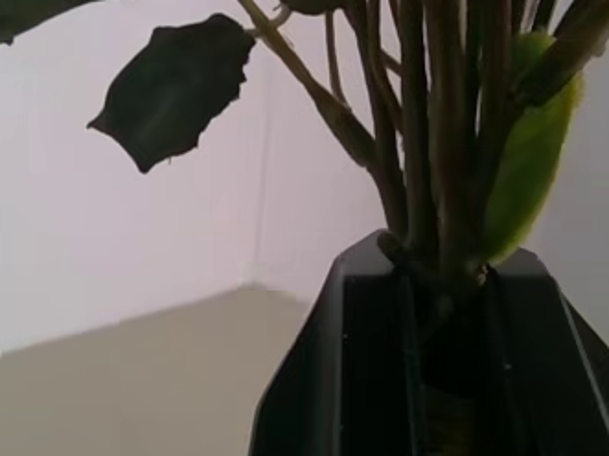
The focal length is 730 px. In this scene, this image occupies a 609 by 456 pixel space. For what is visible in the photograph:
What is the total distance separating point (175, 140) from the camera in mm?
112

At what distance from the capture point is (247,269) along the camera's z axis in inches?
32.34

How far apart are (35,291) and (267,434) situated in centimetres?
58.6

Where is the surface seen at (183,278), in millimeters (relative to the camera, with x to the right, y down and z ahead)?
(-121, 51, 745)

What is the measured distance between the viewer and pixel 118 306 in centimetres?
68.6

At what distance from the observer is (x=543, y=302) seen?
7.4cm

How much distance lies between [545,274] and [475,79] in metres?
0.023

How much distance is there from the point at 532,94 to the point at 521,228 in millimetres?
14

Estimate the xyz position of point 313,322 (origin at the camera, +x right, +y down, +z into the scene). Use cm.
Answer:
(0.1, 1.0, 7.6)

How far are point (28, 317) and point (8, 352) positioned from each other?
0.031 meters

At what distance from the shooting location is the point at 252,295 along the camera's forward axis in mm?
819

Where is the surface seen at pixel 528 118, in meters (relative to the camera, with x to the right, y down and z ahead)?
(0.024, -0.012, 0.075)

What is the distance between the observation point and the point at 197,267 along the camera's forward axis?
0.758 metres

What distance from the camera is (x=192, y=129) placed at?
11.2cm

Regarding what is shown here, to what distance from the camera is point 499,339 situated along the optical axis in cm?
7.0

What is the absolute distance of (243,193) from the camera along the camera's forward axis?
78.7cm
